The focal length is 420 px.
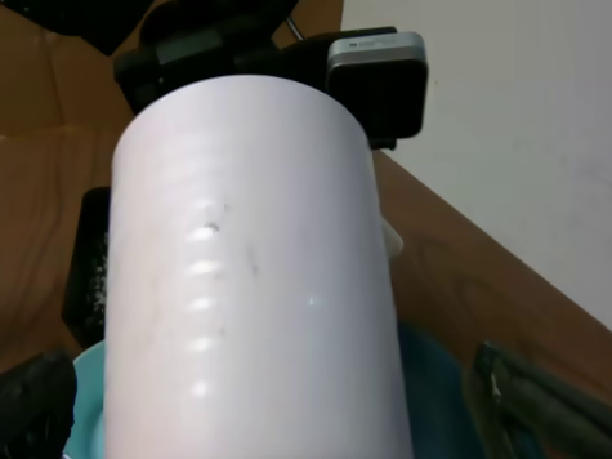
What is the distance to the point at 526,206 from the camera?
0.553 m

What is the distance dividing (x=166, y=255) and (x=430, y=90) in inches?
27.02

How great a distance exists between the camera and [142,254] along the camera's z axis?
82 mm

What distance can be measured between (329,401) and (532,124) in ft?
1.812

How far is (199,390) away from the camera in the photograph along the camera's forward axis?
0.068m

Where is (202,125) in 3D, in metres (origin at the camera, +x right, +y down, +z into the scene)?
(-0.023, -0.023, 0.089)

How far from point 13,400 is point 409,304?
45.6 cm

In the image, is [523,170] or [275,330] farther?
[523,170]

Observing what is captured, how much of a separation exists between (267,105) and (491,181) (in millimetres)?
570

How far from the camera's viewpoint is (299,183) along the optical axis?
0.087m

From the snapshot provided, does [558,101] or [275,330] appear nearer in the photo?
[275,330]

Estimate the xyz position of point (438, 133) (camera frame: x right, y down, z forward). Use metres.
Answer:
(0.207, -0.151, 0.681)

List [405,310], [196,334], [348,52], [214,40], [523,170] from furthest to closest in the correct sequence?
[523,170] → [405,310] → [348,52] → [214,40] → [196,334]

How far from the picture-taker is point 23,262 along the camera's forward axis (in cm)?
47.9

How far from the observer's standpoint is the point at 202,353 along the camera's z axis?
0.070 metres

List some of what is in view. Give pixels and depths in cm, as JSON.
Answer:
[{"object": "cup", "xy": [257, 267], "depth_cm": 7.7}]

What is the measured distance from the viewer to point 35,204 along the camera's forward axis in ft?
1.914

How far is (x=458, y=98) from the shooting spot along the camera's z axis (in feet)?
2.080
